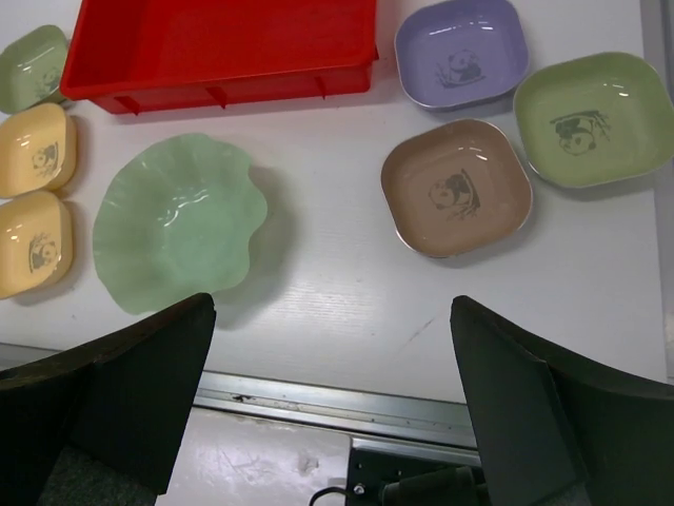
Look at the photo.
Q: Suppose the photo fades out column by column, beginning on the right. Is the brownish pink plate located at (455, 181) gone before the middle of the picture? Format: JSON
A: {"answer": "yes"}
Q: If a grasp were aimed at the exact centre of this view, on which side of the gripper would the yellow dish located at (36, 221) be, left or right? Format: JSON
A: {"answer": "left"}
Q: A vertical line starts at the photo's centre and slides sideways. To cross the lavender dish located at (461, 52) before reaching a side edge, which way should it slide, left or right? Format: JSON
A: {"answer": "right"}
